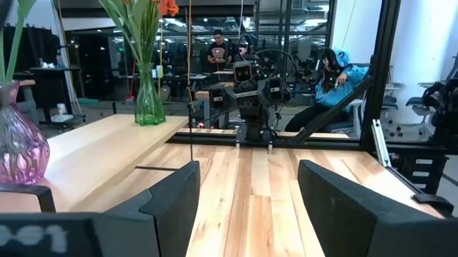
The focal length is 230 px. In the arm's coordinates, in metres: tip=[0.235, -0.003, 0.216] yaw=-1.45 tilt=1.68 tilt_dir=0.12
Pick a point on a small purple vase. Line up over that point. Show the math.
Small purple vase: at (24, 146)
Spot straight below the gripper: below the image
Offset right in the image ≈ -0.223 m
Offset up in the image ≈ 0.125 m
Image right, in the arm's axes = (cos(yaw), sin(yaw)) = (cos(-1.45), sin(-1.45)) = (0.121, -0.993)
Image up, in the arm's axes = (-sin(yaw), cos(yaw)) = (0.993, 0.121)
Move = offset right × image right + offset up × image up = -0.223 × (0.121, -0.993) + 0.125 × (0.993, 0.121) = (0.097, 0.237) m
Goal = tip + move = (0.235, -0.003) + (0.097, 0.237) = (0.332, 0.234) m
Distance to move = √(0.097² + 0.237²) = 0.256 m
Lined up before moving (within 0.02 m)? 0.256 ≥ 0.02, so no
